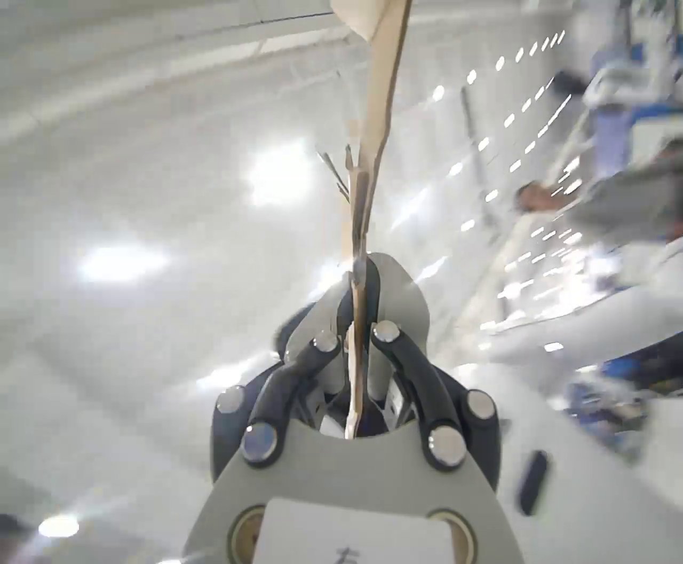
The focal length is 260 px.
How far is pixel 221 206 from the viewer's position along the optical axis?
3.307 metres

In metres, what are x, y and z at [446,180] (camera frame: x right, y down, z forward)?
(1.710, -1.604, 4.759)

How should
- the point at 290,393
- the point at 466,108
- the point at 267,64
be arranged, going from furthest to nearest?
1. the point at 466,108
2. the point at 267,64
3. the point at 290,393

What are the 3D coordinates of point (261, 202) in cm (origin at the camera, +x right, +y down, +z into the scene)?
(-128.7, -91.8, 353.0)

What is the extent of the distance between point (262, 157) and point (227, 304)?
2082 millimetres

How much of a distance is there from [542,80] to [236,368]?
7.764 m

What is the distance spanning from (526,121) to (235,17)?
532.8 centimetres

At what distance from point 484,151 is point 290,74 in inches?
152.53

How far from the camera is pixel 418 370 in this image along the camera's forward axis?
7.4 centimetres

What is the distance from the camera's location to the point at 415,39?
4.079m

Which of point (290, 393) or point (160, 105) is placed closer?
point (290, 393)

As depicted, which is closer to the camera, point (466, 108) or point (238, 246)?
point (238, 246)

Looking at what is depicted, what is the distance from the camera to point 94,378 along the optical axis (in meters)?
2.757

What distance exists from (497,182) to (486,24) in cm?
303.4

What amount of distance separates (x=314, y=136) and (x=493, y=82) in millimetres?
3897

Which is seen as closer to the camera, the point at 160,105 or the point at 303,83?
the point at 160,105

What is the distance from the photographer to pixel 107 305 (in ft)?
9.311

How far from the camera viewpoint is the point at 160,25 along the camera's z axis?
254.3cm

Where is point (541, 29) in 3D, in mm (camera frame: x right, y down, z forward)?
(3661, -4708, 4736)

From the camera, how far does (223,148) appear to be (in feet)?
10.667

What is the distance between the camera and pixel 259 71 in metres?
3.350

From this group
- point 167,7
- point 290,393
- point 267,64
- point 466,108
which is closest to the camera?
point 290,393

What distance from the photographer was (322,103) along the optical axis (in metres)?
3.749
